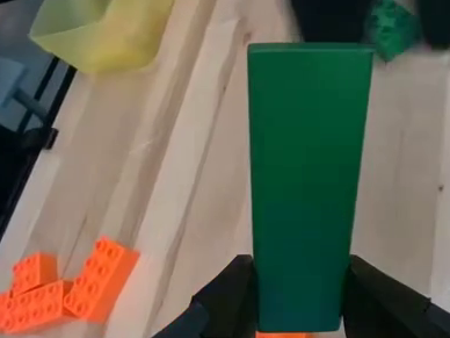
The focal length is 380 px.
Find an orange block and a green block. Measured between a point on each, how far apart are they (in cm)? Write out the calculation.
Orange block: pixel (91, 299), depth ~ 29.4 cm
Green block: pixel (309, 78), depth ~ 7.1 cm
Difference in the image plane ~ 17.4 cm
Depth difference = 29.4 - 7.1 = 22.3 cm
Distance = sqrt(difference in the image plane**2 + depth difference**2) = sqrt(17.4**2 + 22.3**2) = 28.3 cm
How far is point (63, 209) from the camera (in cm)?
37.6
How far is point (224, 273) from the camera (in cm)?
9.1
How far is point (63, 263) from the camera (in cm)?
34.8
